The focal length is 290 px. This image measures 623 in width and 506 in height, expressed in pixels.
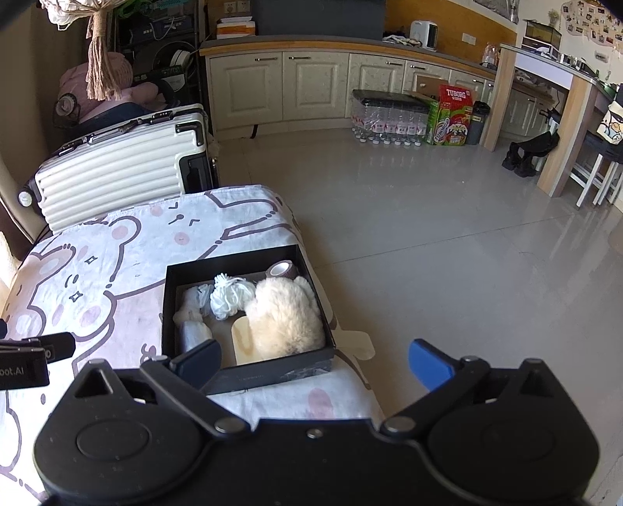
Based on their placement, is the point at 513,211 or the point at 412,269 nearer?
the point at 412,269

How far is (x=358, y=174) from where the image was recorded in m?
1.10

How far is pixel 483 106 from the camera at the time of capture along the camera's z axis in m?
1.35

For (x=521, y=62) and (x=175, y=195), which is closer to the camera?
(x=175, y=195)

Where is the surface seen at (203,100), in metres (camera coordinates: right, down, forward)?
(-0.551, -0.823, 1.157)

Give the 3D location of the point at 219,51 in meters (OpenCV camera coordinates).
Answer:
(-0.446, -0.999, 0.991)

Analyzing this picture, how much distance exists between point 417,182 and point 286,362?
1014 mm

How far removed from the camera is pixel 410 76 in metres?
1.34

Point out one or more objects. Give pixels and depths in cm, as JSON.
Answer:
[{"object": "black box", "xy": [249, 374], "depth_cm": 30.2}, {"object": "fluffy cream toy", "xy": [286, 315], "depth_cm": 32.3}, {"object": "grey floor", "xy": [448, 253], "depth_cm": 79.7}]

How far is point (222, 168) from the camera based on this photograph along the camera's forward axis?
44.34 inches

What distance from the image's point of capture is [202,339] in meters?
0.34

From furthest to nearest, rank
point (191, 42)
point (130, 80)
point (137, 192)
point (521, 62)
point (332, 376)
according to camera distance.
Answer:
point (521, 62), point (191, 42), point (130, 80), point (137, 192), point (332, 376)

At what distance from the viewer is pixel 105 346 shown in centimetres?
34.9

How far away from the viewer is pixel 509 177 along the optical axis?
4.150ft

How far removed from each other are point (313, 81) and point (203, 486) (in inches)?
62.07

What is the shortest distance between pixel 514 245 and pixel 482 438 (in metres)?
1.04

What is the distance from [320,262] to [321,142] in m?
0.85

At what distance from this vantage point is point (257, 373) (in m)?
0.30
